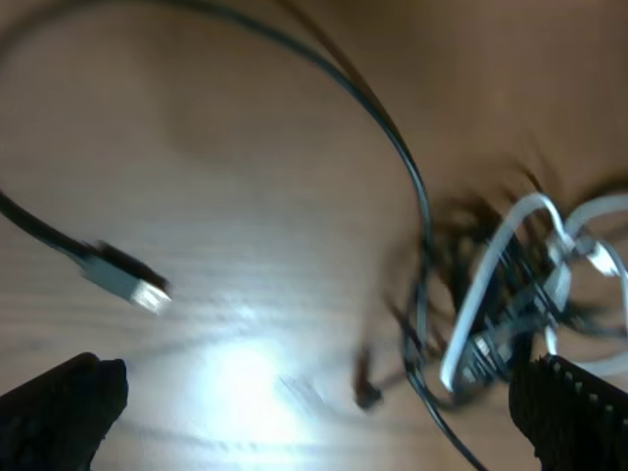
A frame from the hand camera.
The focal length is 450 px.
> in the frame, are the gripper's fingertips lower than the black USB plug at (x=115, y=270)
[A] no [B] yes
B
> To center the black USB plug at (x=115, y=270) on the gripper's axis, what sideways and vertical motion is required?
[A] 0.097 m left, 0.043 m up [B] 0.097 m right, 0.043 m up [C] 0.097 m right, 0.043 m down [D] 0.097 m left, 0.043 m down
D
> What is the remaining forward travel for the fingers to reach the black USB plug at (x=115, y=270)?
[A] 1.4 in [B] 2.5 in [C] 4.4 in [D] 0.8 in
C
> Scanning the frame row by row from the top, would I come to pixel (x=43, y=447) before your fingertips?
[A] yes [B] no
B
